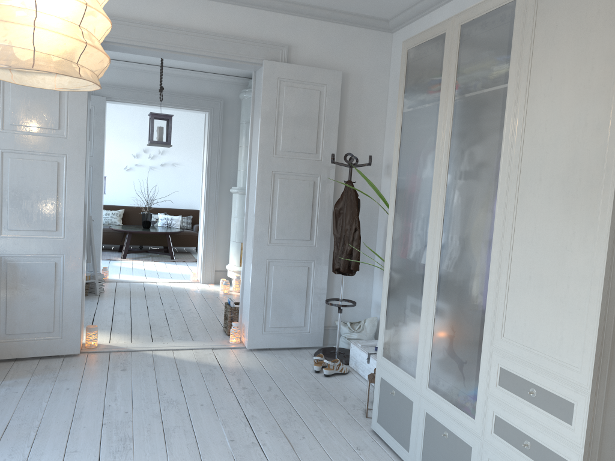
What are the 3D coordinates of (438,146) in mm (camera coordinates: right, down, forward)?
(614, -440, 2504)

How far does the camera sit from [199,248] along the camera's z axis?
24.5 feet

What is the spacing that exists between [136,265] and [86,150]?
486 centimetres

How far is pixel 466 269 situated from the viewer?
4.34 m

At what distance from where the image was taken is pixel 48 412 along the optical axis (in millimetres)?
3002

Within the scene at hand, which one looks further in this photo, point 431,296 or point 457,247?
point 457,247

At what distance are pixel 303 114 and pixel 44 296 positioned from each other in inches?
94.2

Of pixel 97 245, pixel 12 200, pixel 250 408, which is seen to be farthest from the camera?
pixel 97 245

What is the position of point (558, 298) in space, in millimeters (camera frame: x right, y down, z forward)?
(840, 194, 1785)

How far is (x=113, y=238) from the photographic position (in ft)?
31.9

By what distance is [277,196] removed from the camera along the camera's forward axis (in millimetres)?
4333

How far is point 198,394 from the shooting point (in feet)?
11.2

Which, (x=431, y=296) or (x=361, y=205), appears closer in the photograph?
(x=431, y=296)

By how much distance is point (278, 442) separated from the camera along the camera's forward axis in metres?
2.82

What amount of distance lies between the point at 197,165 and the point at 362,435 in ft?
29.1

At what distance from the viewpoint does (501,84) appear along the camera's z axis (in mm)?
4378

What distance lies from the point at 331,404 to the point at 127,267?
5.69 m

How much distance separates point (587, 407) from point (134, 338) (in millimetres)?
3716

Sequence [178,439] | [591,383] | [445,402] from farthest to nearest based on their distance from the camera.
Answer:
1. [178,439]
2. [445,402]
3. [591,383]

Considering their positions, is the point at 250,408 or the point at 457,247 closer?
the point at 250,408

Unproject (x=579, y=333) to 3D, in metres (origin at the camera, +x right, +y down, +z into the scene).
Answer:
(0.87, 0.30, 1.70)

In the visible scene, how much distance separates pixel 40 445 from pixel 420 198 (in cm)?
375

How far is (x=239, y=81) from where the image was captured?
713cm
